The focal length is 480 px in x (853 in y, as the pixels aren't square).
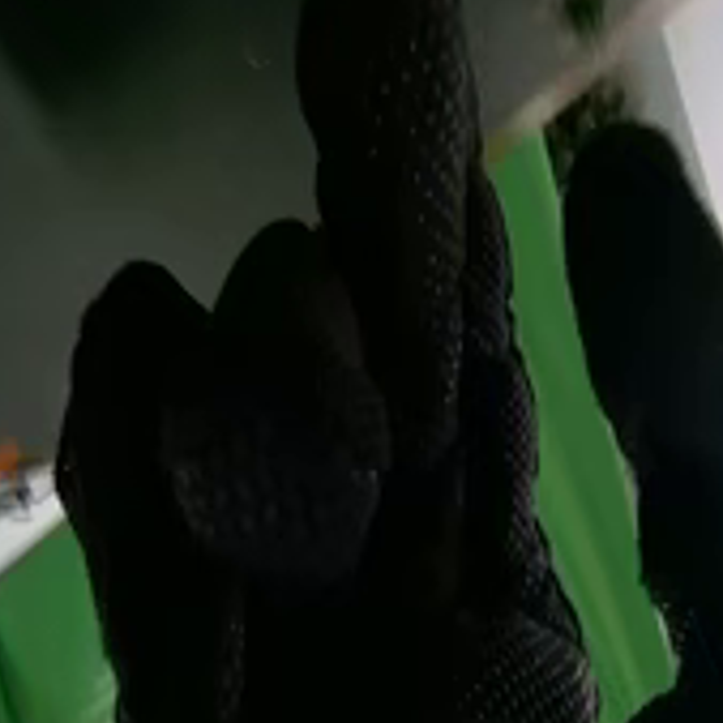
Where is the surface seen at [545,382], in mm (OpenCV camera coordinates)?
(528, 33, 1395)

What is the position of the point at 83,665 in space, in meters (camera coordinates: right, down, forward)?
(-0.695, 0.426, 1.205)

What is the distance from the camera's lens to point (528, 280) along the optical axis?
1.41 metres

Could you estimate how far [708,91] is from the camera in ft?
7.34

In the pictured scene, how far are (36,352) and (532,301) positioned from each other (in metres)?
1.40

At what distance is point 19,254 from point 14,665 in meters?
1.40

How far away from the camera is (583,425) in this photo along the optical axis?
1373mm

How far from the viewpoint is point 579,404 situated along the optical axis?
4.512 feet

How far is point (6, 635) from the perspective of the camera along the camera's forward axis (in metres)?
1.18

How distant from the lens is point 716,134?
2231mm

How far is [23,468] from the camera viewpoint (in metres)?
0.20

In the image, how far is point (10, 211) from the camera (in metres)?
0.09

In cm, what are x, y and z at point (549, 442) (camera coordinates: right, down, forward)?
(53.9, 13.0, 139.3)

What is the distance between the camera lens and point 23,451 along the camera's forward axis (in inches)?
7.33

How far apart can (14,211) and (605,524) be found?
4.910ft
